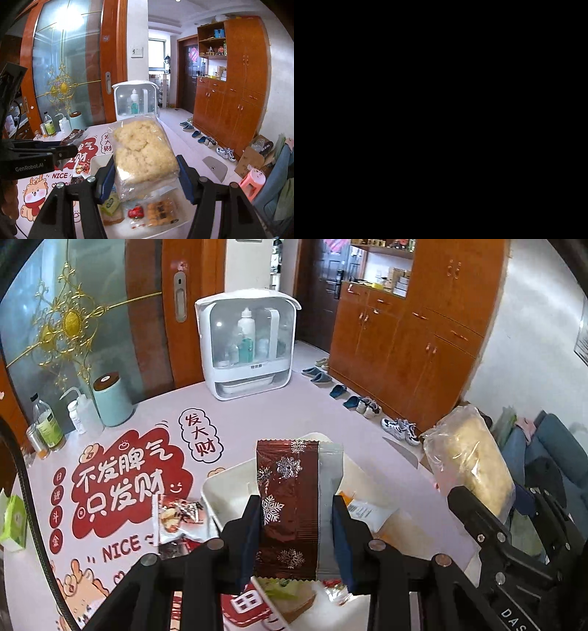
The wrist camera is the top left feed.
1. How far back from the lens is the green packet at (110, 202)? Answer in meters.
0.244 meters.
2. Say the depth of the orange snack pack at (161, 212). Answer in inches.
8.2 inches.
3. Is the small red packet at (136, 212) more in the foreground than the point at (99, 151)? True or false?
True.
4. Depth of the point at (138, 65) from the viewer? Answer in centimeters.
73.3 centimeters.
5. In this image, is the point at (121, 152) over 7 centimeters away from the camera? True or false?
True.
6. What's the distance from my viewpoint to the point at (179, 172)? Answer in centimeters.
9.2 centimeters.
